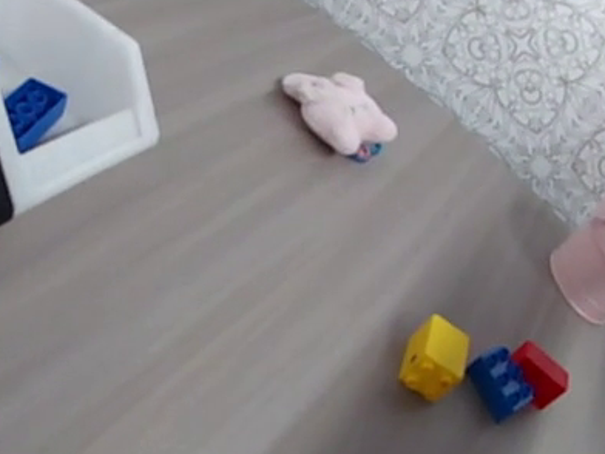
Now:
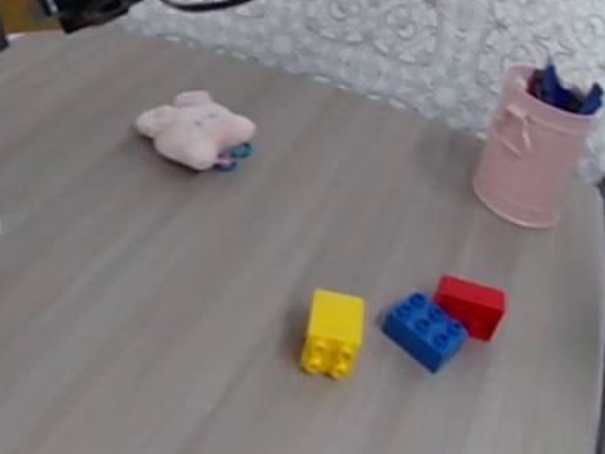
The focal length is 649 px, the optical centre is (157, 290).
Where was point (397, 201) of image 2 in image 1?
[491, 251]
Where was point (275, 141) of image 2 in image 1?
[401, 150]
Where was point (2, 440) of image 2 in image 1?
[123, 363]
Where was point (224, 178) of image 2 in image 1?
[354, 169]
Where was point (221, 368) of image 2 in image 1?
[335, 355]
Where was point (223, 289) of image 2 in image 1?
[344, 278]
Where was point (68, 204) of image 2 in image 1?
[211, 136]
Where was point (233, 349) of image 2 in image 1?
[347, 341]
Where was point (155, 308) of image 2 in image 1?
[284, 274]
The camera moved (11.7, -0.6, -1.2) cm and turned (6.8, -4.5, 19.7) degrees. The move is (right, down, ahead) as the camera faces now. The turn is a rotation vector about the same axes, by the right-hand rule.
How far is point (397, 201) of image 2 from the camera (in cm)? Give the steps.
In image 1: (491, 251)
Lens distortion: too large to triangulate
Estimated depth ~ 50.7 cm
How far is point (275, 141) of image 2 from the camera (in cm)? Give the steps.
In image 1: (401, 150)
Lens distortion: too large to triangulate
Estimated depth ~ 56.9 cm
